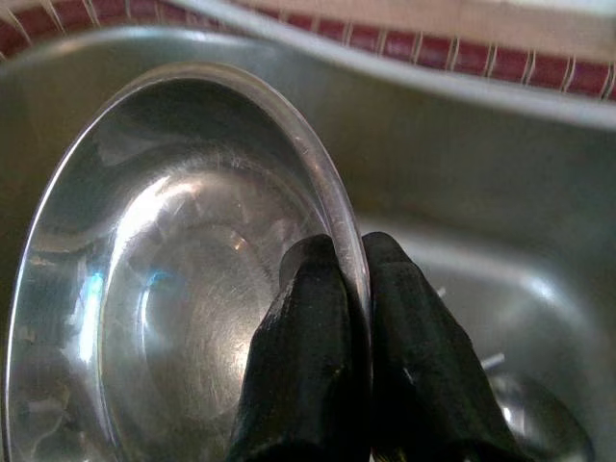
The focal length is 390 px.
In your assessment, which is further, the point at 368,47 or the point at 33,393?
the point at 368,47

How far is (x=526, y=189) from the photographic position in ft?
0.736

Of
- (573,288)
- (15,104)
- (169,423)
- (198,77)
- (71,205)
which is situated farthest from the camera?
(573,288)

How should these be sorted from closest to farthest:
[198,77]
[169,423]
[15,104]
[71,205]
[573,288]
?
[198,77]
[169,423]
[71,205]
[15,104]
[573,288]

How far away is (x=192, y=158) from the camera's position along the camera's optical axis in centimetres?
14.7

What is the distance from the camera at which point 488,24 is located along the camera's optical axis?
23.3 centimetres

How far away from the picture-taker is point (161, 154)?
0.152 meters

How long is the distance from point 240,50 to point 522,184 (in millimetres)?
182

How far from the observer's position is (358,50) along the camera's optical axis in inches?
8.15

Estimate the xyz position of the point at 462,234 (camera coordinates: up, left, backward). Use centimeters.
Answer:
(-0.7, -11.3, -27.1)

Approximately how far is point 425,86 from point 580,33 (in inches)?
4.73

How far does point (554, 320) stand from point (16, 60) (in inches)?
14.33

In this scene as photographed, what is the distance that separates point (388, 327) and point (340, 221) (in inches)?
0.86

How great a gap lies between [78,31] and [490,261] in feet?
0.995

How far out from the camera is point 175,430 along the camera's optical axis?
0.470ft

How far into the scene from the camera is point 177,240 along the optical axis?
157 millimetres

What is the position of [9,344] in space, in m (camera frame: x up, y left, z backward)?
(-0.050, 0.125, -0.160)

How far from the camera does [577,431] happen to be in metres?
0.229

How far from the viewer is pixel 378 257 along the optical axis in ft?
0.248

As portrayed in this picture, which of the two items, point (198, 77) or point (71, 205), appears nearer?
point (198, 77)

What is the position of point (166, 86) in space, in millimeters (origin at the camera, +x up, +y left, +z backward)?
(45, 45, -123)

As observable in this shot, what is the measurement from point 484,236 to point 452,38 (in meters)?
0.132
